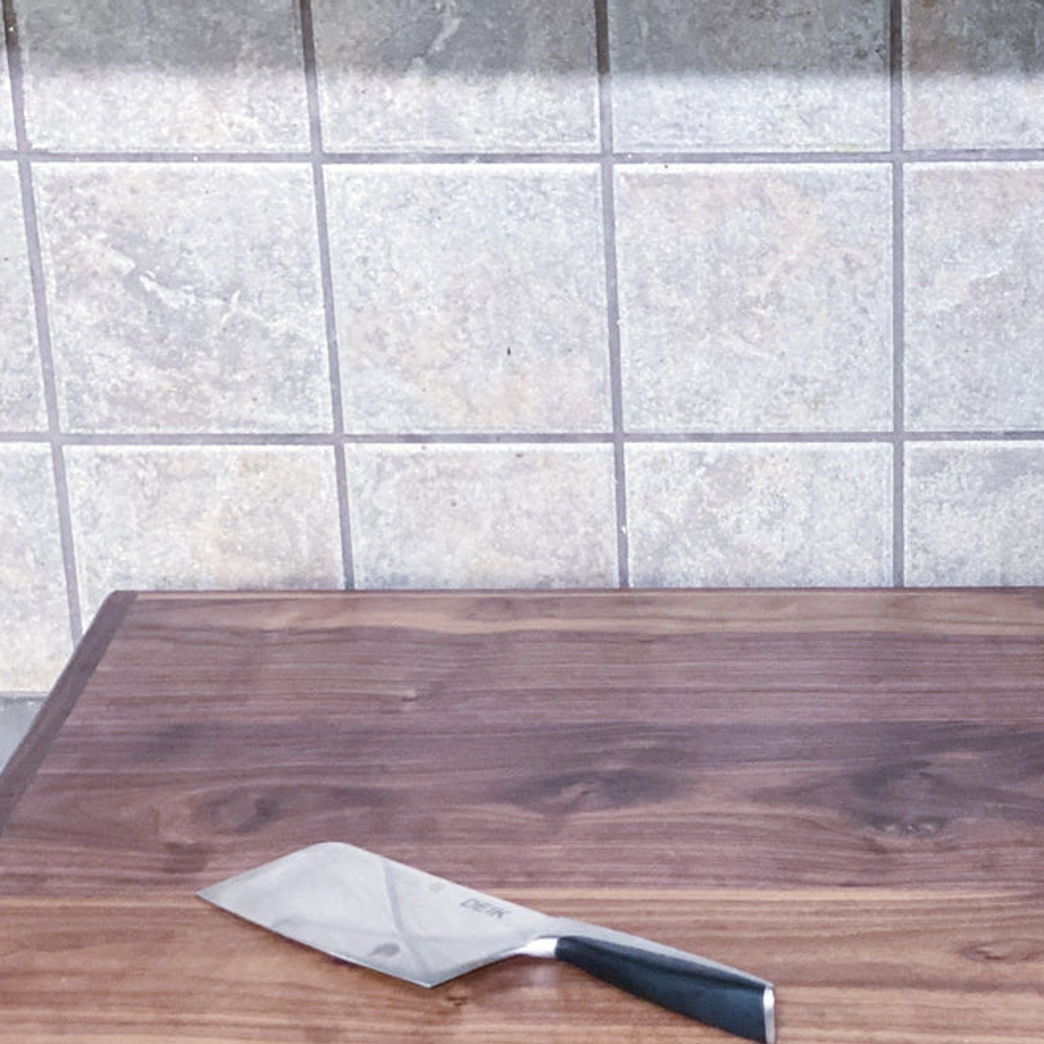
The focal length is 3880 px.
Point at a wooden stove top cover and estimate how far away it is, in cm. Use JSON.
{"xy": [913, 930], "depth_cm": 158.6}
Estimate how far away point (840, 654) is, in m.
1.860
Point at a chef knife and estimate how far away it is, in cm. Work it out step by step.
Position in the image: (472, 933)
Edge pixels: (197, 892), (770, 1003)
Span in the image = √((770 - 197)² + (1003 - 892)²) = 584 px
Actual span ≈ 23.7 cm
Depth = focal length × actual span / span in the image = 3880 × 23.7 / 584 = 157.5 cm
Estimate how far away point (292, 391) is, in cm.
192.8
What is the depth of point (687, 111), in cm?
187.6
